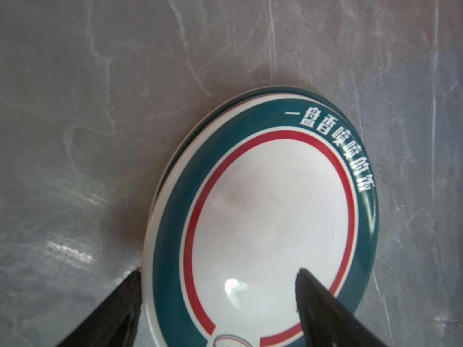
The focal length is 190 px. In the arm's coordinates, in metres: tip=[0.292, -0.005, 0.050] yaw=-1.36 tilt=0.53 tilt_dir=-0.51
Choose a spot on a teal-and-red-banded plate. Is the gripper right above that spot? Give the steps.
Teal-and-red-banded plate: pixel (265, 206)
Where the gripper would land: (202, 256)
Error right in the image ~ 0.046 m
Error up in the image ~ 0.024 m
Image right, in the arm's axes = (cos(yaw), sin(yaw)) = (cos(-1.36), sin(-1.36)) = (0.209, -0.978)
Image up, in the arm's axes = (-sin(yaw), cos(yaw)) = (0.978, 0.209)
Move = error right * image right + error up * image up = 0.046 * (0.209, -0.978) + 0.024 * (0.978, 0.209) = (0.033, -0.040) m
Goal = tip + move = (0.292, -0.005) + (0.033, -0.040) = (0.325, -0.045) m
Length of the move = sqrt(0.033**2 + (-0.040)**2) = 0.052 m
Lined up (within 0.02 m)? 0.052 >= 0.02, so no
